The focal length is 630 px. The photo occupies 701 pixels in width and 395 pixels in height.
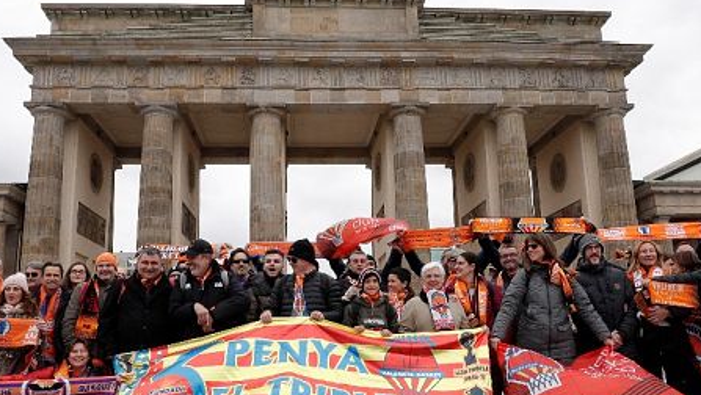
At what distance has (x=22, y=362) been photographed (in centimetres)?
685

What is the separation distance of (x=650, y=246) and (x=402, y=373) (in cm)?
374

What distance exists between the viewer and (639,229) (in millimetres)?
13466

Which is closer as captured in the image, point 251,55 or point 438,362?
point 438,362

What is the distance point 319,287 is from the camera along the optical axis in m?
7.44

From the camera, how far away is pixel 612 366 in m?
6.66

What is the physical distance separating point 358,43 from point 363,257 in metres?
22.3

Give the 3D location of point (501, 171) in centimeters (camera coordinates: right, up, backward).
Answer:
(696, 123, -2959)

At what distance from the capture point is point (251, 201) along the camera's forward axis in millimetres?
28401

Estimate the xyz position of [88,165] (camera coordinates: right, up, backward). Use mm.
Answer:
(-13429, 1668, -31958)

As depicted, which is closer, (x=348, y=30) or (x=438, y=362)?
(x=438, y=362)

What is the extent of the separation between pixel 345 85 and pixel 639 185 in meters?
16.7

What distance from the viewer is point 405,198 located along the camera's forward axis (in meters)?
28.5

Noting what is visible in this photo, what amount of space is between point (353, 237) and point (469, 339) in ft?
15.4

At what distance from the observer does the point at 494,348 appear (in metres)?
6.84

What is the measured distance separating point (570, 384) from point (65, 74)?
28.0 metres

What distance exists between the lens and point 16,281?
7.07 m

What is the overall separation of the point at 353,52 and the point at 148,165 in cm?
1069

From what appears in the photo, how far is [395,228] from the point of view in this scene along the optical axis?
11.9 metres

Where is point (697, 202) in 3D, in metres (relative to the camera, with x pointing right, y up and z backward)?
(17.90, -0.24, -33.42)

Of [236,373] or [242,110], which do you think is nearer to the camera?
[236,373]
